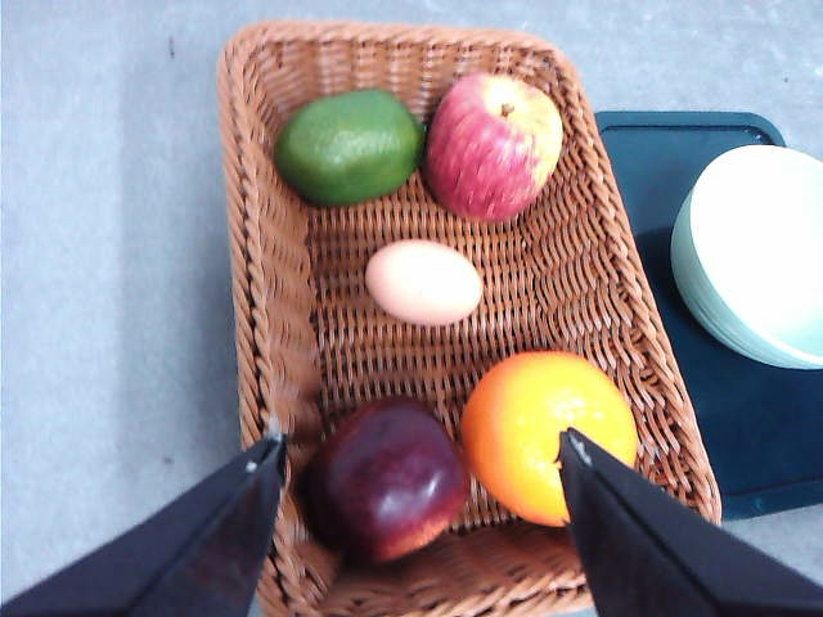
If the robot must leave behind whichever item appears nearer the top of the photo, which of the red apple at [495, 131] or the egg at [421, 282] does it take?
the egg
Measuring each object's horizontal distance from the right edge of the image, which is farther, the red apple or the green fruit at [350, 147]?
the green fruit
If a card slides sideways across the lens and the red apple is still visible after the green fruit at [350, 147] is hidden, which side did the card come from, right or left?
left
